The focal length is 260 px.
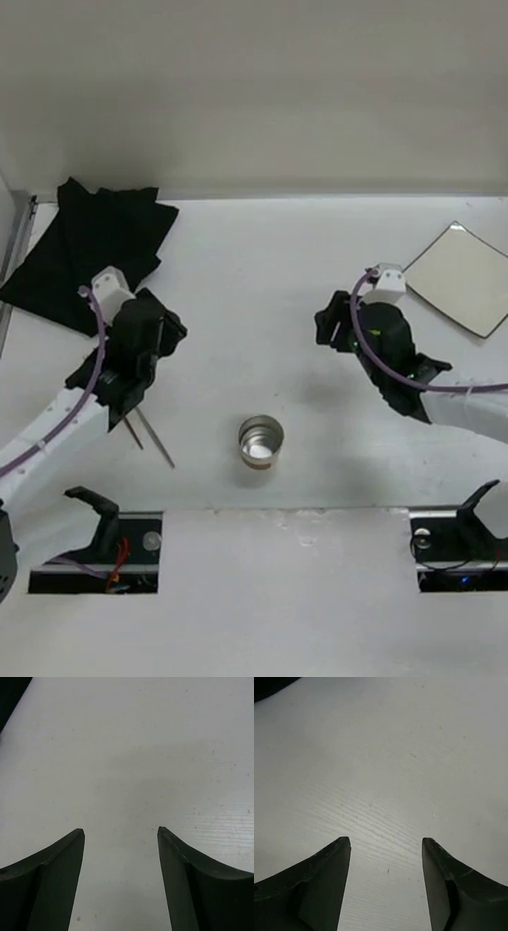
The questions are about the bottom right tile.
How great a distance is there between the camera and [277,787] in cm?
25.4

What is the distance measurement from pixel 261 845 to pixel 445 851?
0.624ft

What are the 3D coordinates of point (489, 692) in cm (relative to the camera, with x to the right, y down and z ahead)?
(17.4, -18.0, 40.4)

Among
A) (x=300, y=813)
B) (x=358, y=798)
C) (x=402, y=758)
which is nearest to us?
(x=300, y=813)

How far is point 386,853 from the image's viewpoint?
0.961 feet

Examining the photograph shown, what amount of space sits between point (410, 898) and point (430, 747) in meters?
0.194

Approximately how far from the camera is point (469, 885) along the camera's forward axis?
76 mm

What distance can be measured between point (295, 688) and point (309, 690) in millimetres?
14

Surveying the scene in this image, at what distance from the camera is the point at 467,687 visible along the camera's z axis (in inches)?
15.09

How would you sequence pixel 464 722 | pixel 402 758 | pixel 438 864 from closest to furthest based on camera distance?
pixel 438 864 → pixel 402 758 → pixel 464 722

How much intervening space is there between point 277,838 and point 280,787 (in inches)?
1.91

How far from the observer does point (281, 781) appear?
0.257 m

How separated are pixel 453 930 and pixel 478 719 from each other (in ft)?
1.224

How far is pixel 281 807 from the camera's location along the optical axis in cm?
25.3

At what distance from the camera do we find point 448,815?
337 mm

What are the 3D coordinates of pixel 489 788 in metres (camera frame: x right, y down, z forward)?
(0.165, -0.023, 0.377)

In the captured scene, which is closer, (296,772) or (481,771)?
(296,772)

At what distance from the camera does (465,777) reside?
359 mm

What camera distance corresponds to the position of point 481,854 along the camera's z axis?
354 millimetres

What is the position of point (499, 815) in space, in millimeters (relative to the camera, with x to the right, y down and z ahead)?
(183, 18, 379)

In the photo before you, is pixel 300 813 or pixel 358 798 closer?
pixel 300 813

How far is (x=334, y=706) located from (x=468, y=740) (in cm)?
19.8

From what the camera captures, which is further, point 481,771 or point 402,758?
point 481,771
